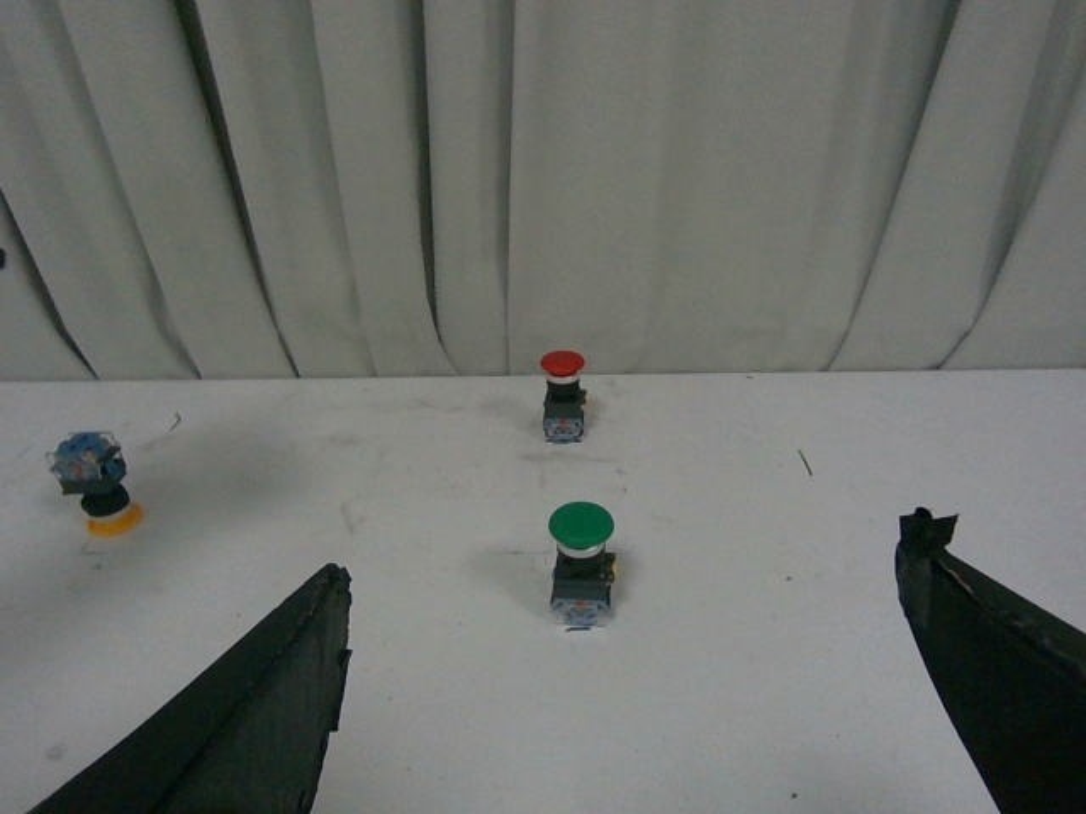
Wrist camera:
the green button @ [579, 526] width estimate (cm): 3.7
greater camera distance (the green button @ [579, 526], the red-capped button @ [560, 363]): red-capped button
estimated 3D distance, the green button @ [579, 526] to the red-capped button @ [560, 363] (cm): 21.7
